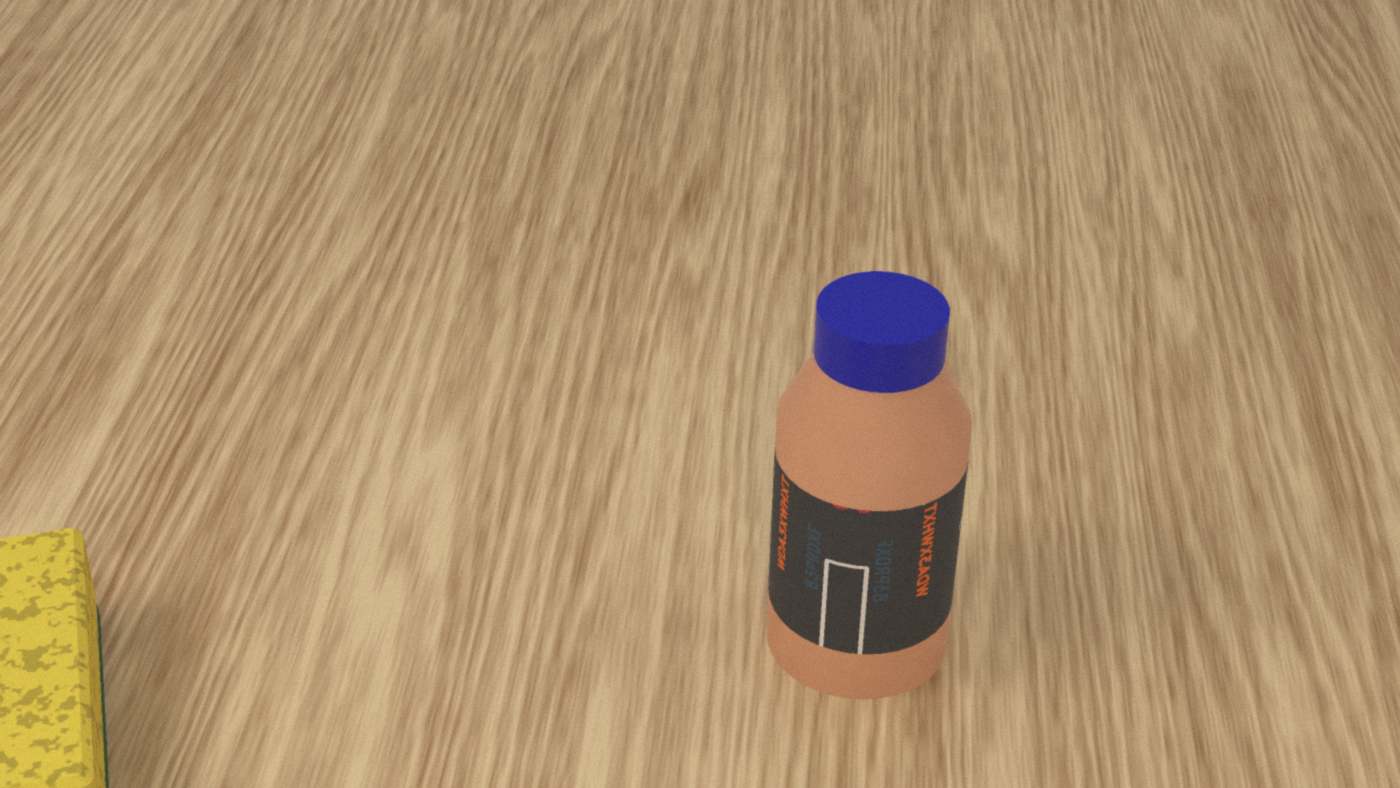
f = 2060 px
What is the depth separation between point (762, 505) and point (178, 102), the farther of the two?
[A] 0.399 m
[B] 0.182 m
[C] 0.083 m
[D] 0.874 m
[B]
How far does point (178, 102) sit from the bottle near (868, 492)?
[A] 0.231 m
[B] 0.382 m
[B]
From where the camera sits, does the bottle near (868, 492) lie nearer than point (105, 77)?
[A] Yes
[B] No
[A]
What's the depth to point (13, 771)?
[A] 0.437 m
[B] 0.244 m
[A]
What's nearer the camera in this picture, point (108, 17) or point (805, 356)?
[A] point (805, 356)
[B] point (108, 17)
[A]
distance camera point (991, 455)
[A] 0.582 m
[B] 0.346 m
[A]
Say how far point (991, 455) is from point (13, 771).
[A] 0.277 m
[B] 0.712 m
[C] 0.173 m
[D] 0.444 m
[A]
How much is the distance from point (105, 77) to point (108, 17)?
[A] 0.072 m
[B] 0.051 m
[B]
